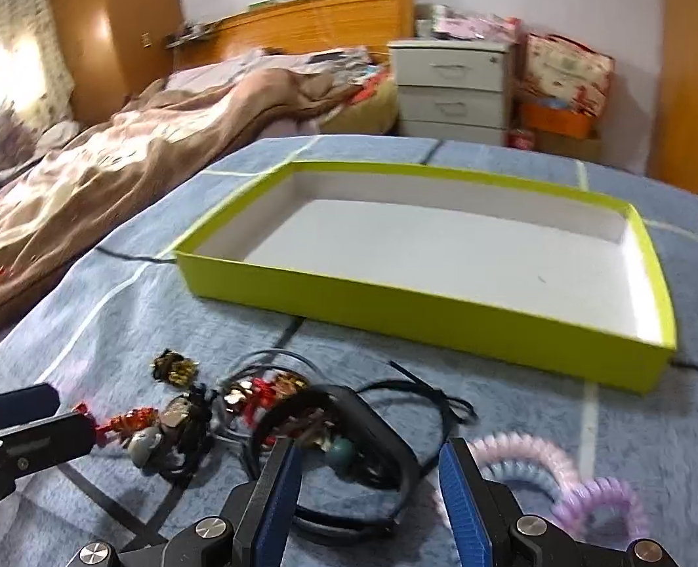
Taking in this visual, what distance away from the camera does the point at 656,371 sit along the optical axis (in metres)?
0.139

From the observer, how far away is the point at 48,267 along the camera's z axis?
1.599 feet

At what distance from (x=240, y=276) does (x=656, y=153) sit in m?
1.676

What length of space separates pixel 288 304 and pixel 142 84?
2.399 meters

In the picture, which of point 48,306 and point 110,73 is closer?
point 48,306

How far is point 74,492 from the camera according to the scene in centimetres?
13.9

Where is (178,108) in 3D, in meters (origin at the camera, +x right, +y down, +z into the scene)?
(-0.677, -0.725, 1.417)

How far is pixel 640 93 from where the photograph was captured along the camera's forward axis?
4.040 feet

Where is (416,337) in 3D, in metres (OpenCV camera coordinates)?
(0.032, 0.026, 0.191)

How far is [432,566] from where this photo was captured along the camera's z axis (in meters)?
0.109

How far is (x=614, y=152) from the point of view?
144.3 centimetres

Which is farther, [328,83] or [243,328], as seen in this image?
[328,83]

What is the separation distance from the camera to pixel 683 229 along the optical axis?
260 mm

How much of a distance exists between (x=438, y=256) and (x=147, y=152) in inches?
33.72

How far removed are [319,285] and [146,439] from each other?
0.355 ft

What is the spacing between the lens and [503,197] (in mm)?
278
